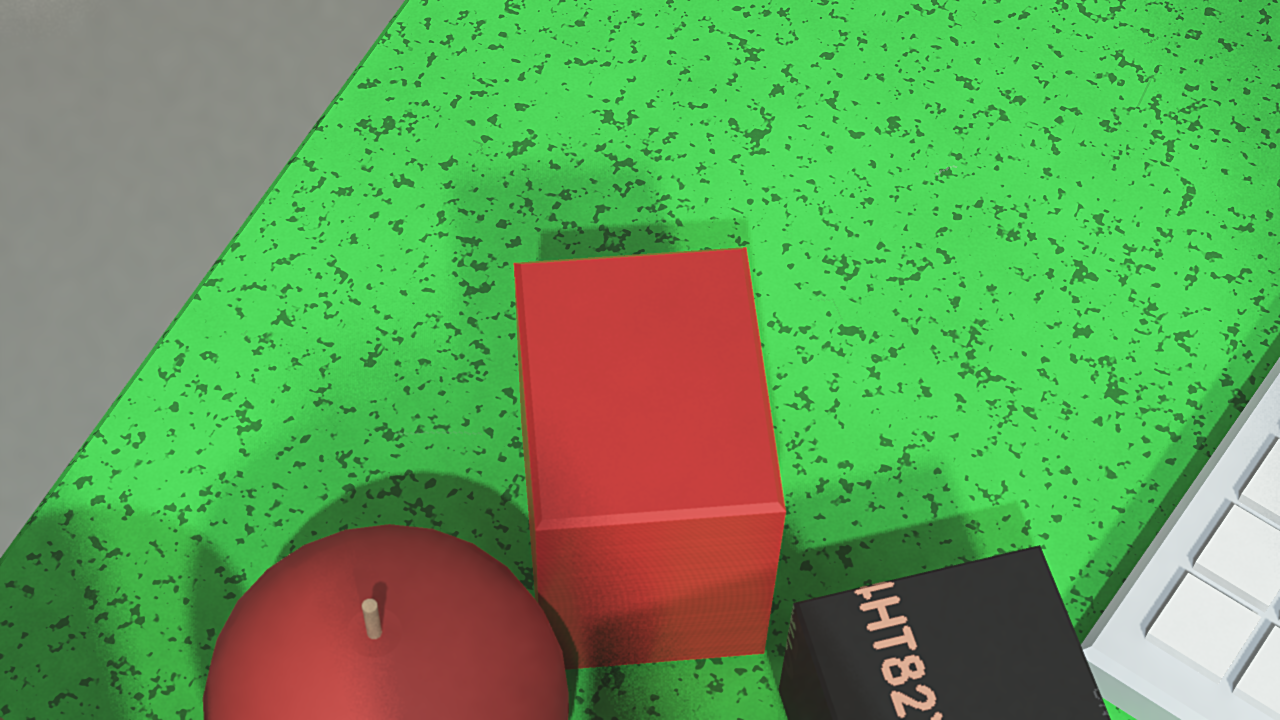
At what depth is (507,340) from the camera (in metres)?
0.49

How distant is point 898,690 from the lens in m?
0.40

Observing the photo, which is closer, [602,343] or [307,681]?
[307,681]

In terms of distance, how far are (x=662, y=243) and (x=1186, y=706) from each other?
0.502 ft

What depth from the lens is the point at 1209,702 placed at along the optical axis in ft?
1.42

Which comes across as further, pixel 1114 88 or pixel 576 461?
pixel 1114 88

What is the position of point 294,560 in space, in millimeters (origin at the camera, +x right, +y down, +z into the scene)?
(-61, 35, 402)

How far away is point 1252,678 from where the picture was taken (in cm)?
43.1

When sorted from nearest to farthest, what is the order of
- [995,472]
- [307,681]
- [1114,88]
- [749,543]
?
[307,681], [749,543], [995,472], [1114,88]

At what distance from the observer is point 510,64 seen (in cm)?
53.0

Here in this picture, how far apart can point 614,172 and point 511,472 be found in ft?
0.27

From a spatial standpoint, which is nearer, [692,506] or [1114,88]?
[692,506]

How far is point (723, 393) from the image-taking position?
0.41 m

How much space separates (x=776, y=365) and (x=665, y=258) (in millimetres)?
68

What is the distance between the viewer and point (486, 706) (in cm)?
38.5

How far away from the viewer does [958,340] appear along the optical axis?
491mm

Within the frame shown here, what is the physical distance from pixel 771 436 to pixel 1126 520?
10.0 cm

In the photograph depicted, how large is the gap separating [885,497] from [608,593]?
77 mm

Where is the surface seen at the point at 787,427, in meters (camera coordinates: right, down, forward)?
(0.031, 0.014, 0.479)

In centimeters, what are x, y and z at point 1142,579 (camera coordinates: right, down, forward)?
(9.9, 4.3, 44.5)

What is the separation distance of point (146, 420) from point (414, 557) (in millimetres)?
105

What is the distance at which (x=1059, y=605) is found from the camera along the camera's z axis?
0.41 m

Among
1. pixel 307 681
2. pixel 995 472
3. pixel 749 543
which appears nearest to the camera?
pixel 307 681
